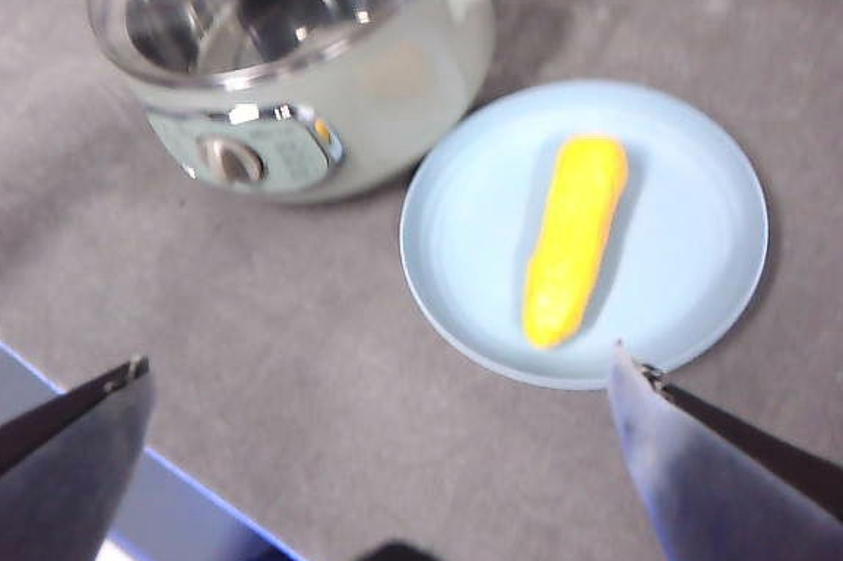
How far off is the plate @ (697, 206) from whoever took this picture? -> 37.7 centimeters
How far does the TCP still need to travel forward to reach the level of the corn? -> 21.6 centimeters
sideways offset the corn vs gripper -> right 10.1 centimeters
What lateral offset do the fingertips have to make up to be aligned with the plate? -> right 17.7 centimeters
